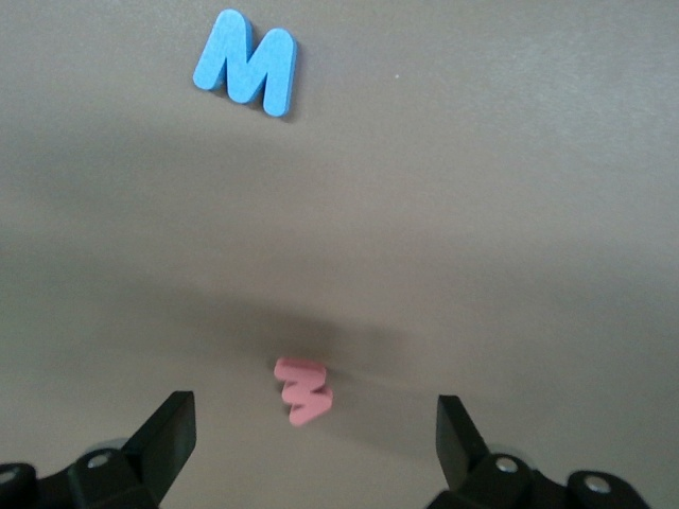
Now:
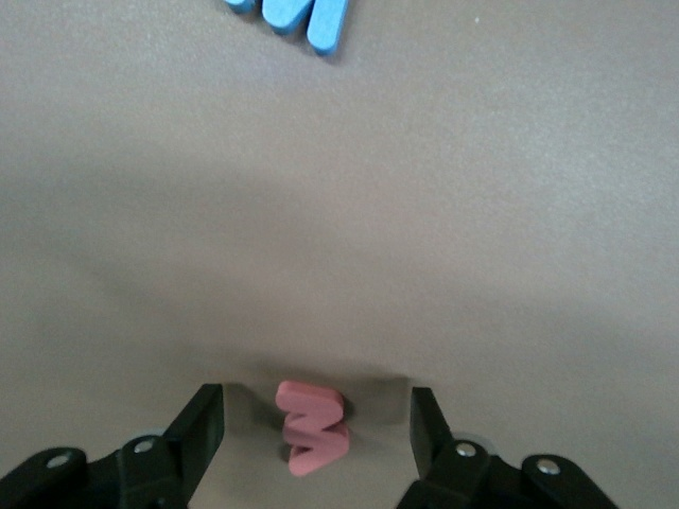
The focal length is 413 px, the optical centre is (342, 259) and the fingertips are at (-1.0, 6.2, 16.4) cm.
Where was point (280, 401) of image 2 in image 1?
[276, 373]
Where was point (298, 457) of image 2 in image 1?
[293, 412]
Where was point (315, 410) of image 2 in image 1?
[304, 379]
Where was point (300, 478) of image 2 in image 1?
[296, 427]
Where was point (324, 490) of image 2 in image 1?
[318, 434]
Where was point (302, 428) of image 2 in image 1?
[295, 392]
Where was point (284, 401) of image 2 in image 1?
[280, 373]
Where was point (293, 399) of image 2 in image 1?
[287, 372]
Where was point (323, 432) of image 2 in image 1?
[313, 393]
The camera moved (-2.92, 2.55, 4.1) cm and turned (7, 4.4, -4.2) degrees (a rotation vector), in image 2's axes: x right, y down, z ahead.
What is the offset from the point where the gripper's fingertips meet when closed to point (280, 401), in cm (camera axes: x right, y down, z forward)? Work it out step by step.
In image 1: (276, 373)
Lens distortion: small
Corrected for the turn = (276, 373) rotated by (-7, -4.4, 4.2) degrees = (229, 425)
Shift in x = 229 - 280 = -51 px
Pixels from centre = 229 - 342 = -113 px
Depth = (focal length × move right - pixels from centre × move ahead) / shift = (413 × (-2.92) - (-113) × 4.1) / (-51) = (-1205.96 - (-463.3)) / (-51) = -742.66 / (-51) = 14.6 cm
Right of the camera = (x - centre x) × depth / focal length = (280 - 342) × 14.6 / 413 = -2.2 cm
Down from the camera = (y - centre y) × depth / focal length = (401 - 259) × 14.6 / 413 = 5.0 cm
From the fingertips = (right, down, depth) - fingertips = (-2.2, 5.0, 14.6) - (-1.0, 6.2, 16.4) = (-1.2, -1.2, -1.8) cm
Would the fingertips close on that exact spot? maybe
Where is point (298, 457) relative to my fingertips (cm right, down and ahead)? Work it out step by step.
In image 1: (293, 412)
Lens distortion: small
Corrected for the turn = (293, 412) rotated by (-7, -4.4, 4.2) degrees = (243, 469)
Shift in x = 243 - 298 = -55 px
Pixels from centre = 243 - 342 = -99 px
Depth = (focal length × move right - pixels from centre × move ahead) / shift = (413 × (-2.92) - (-99) × 4.1) / (-55) = (-1205.96 - (-405.9)) / (-55) = -800.06 / (-55) = 14.5 cm
Right of the camera = (x - centre x) × depth / focal length = (298 - 342) × 14.5 / 413 = -1.5 cm
Down from the camera = (y - centre y) × depth / focal length = (457 - 259) × 14.5 / 413 = 7.0 cm
From the fingertips = (right, down, depth) - fingertips = (-1.5, 7.0, 14.5) - (-1.0, 6.2, 16.4) = (-0.5, 0.8, -1.9) cm
Would the fingertips close on that exact spot? yes
